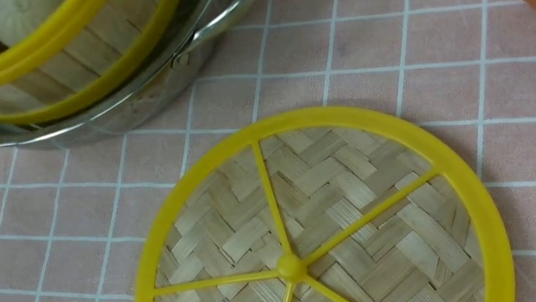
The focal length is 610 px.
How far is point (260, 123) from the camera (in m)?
0.397
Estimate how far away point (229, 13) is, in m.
0.355
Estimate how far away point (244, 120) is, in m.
0.417
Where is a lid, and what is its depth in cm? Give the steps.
Location: (359, 252)
Edge pixels: (136, 288), (515, 288)
Size in the image = 515 - 136 = 379 px
True size ~ 22.4 cm
Depth = focal length * true size / size in the image = 610 * 22.4 / 379 = 36.1 cm
